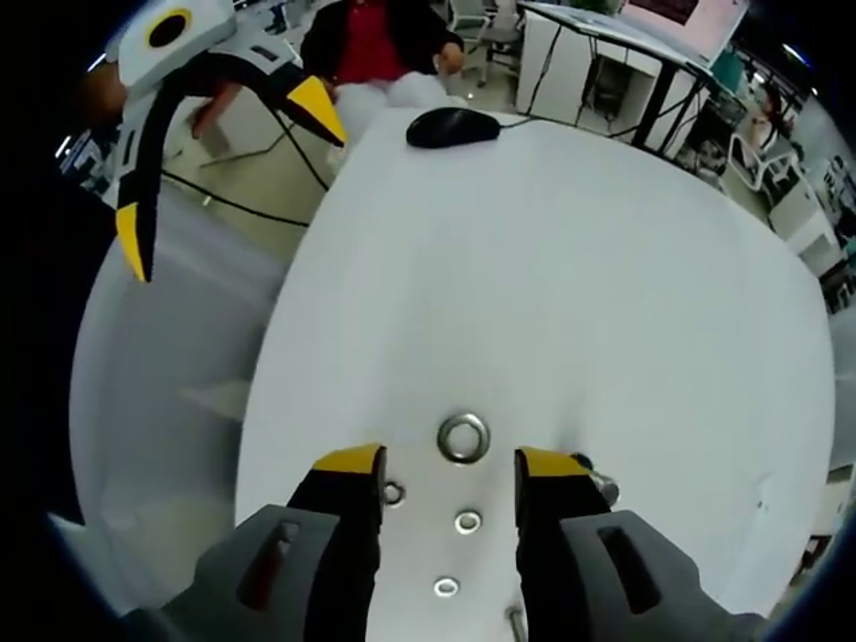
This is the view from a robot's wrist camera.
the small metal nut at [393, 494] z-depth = 170 mm
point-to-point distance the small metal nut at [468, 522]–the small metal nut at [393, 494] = 56 mm
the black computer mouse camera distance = 259 mm
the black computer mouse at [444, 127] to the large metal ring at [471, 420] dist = 294 mm
